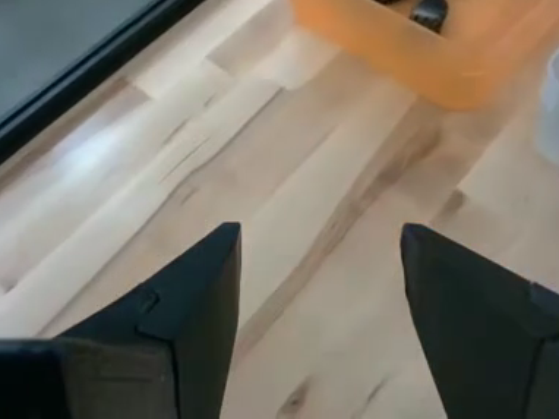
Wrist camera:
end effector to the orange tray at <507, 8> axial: 0.284 meters.
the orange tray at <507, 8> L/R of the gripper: Right.
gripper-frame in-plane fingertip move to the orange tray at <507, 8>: 0.164 meters right / 0.041 meters up.
